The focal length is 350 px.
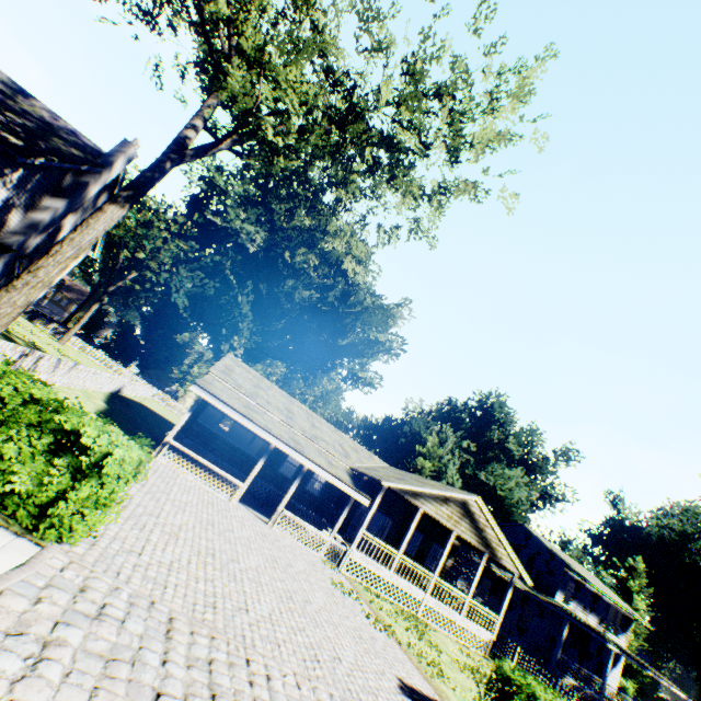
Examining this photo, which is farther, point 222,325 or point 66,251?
point 222,325

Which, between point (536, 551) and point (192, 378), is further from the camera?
point (192, 378)

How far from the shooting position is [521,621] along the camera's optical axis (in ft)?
95.6

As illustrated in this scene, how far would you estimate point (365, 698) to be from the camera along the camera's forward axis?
23.0 ft

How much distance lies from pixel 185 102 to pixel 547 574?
138 feet

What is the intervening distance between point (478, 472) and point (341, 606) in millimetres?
42895

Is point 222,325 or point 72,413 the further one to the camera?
point 222,325

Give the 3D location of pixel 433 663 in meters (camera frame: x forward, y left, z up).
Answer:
(12.03, -2.84, -10.73)

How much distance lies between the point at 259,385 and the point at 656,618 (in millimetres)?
87932

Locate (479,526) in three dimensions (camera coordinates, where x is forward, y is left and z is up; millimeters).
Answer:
(19812, -7275, -9937)

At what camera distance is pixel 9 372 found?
5.46 meters

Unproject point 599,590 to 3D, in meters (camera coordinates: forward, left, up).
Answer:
(30.64, -21.78, -21.02)

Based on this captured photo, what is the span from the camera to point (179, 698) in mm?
4164

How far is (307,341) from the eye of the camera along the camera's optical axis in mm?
50094

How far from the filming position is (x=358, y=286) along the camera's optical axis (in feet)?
164

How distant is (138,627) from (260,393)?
1732cm

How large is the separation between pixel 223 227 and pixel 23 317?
926 inches

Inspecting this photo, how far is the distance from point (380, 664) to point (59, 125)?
91.0 feet

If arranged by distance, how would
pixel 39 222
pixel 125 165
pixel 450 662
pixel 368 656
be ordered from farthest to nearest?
pixel 125 165 → pixel 39 222 → pixel 450 662 → pixel 368 656

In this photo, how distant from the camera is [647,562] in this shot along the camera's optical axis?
66.1m

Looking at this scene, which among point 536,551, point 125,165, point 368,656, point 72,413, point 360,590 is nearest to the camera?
point 72,413

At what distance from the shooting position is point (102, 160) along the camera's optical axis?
18750 millimetres

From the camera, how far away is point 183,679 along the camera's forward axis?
4465 mm
